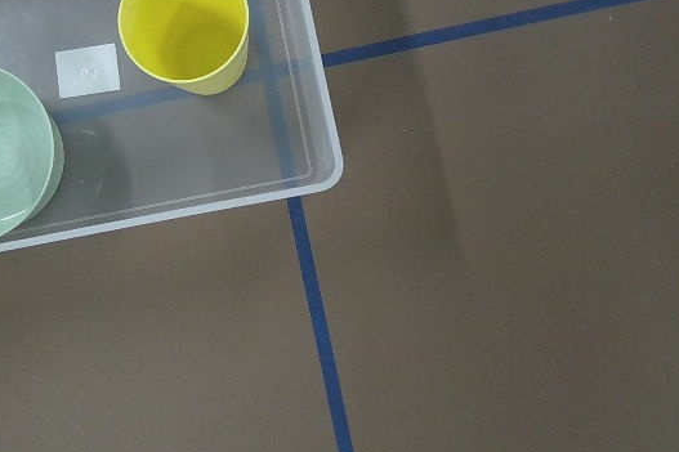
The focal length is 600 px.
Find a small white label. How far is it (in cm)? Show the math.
Pixel: (86, 70)
Opposite edges: (56, 74), (116, 66)
Span in pixels = √((116 − 56)² + (74 − 66)²) = 61 px
True span ≈ 4.4 cm
Distance from the camera = focal length × true span ÷ span in pixels = 600 × 4.4 ÷ 61 = 43.3 cm
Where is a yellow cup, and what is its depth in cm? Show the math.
Pixel: (183, 9)
Opposite edges: (117, 24), (248, 24)
Span in pixels = 248 − 117 = 131 px
True span ≈ 8.5 cm
Distance from the camera = focal length × true span ÷ span in pixels = 600 × 8.5 ÷ 131 = 38.9 cm
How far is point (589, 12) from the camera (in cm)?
41.8
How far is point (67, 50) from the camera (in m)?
0.435
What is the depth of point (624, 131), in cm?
40.9
